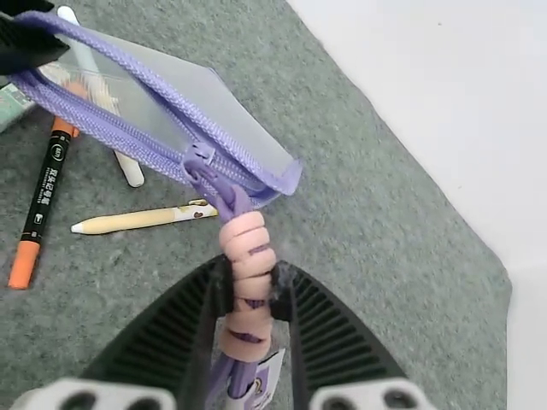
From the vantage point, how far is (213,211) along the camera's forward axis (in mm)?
307

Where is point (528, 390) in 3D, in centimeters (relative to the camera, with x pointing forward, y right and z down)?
(50.7, 32.5, 24.5)

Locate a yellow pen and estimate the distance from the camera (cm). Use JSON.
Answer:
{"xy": [141, 220], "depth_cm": 26.6}

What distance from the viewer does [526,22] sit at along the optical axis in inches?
16.35

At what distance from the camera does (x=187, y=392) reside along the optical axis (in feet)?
0.261

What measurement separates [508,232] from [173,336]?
0.645m

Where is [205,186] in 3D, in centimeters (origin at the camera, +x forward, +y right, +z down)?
(13.3, -2.7, -0.7)

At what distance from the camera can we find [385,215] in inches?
18.77

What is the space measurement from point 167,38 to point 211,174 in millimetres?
266

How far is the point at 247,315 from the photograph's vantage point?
124 millimetres

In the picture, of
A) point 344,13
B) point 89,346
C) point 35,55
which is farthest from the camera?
point 344,13

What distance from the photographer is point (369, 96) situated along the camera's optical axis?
0.541 meters

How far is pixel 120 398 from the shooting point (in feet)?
0.231

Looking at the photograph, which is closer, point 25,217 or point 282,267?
point 282,267

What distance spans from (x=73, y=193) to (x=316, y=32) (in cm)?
38.7

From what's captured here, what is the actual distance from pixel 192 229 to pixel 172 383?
222mm

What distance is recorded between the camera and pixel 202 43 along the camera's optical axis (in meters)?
0.371

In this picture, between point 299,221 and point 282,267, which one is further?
point 299,221

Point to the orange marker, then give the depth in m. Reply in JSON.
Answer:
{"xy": [42, 209], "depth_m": 0.225}
